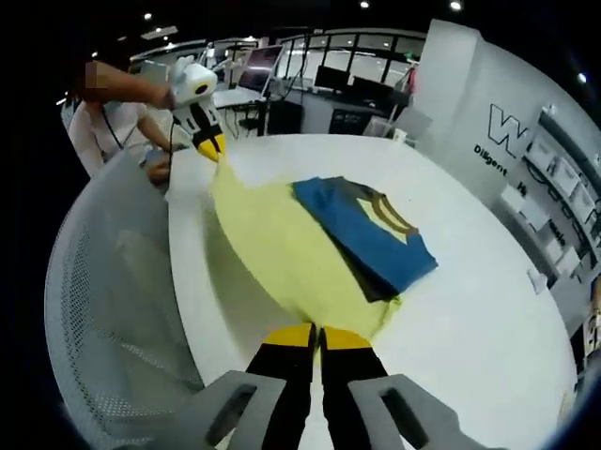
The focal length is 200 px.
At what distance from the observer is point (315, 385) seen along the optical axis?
0.184m

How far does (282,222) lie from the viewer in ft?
1.179

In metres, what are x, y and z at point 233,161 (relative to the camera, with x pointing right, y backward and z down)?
(-0.215, -0.491, -0.200)

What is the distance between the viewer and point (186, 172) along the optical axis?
1.408ft

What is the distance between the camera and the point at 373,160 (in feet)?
2.198

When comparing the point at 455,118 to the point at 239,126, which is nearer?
the point at 455,118

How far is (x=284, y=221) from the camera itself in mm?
362

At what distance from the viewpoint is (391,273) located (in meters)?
0.310

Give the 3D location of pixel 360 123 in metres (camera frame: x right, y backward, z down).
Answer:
(0.611, -2.173, -1.401)

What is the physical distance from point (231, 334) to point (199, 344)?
0.046 m

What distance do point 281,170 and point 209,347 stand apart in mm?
433

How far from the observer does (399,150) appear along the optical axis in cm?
87.7

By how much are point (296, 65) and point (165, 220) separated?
627.5 cm

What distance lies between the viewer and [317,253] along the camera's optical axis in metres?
0.325

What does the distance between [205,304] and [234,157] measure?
0.432m

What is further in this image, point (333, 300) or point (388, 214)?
point (388, 214)

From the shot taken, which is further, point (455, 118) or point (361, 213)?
point (455, 118)
